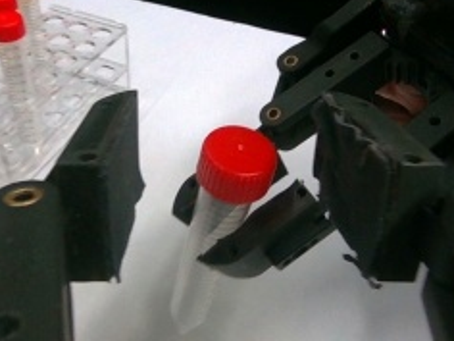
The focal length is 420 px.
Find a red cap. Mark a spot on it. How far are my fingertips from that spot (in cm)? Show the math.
Where the fingertips would meet: pixel (226, 138), depth ≈ 11.4 cm
Red cap: pixel (239, 157), depth ≈ 11.5 cm
Forward = object depth - fingertip depth = 11.5 - 11.4 = 0.1 cm
Right of the fingertips ≈ 0.4 cm
Down from the fingertips ≈ 0.5 cm
Straight-line distance = √(forward² + right² + down²) = √(0.1² + 0.4² + 0.5²) = 0.6 cm
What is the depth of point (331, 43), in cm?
16.1
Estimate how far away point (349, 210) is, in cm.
8.8
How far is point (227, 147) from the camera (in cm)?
11.7
